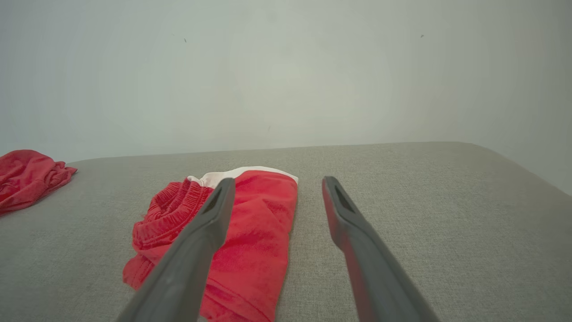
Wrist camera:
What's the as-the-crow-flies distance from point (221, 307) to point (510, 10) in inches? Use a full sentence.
Point (510, 10) lies at a distance from point (221, 307) of about 30.8 inches.

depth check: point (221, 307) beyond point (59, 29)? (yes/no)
No.

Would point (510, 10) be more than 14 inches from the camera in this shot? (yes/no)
Yes.

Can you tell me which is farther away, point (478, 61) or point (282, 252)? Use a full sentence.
Depth comparison of point (478, 61) and point (282, 252): the farther is point (478, 61).

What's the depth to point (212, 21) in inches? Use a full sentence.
The camera's distance to point (212, 21) comes out to 20.6 inches.

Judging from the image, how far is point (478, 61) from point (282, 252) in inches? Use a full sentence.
The Euclidean distance from point (478, 61) to point (282, 252) measures 25.7 inches.

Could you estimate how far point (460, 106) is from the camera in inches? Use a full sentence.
Along the camera's viewing axis, point (460, 106) is 21.6 inches out.

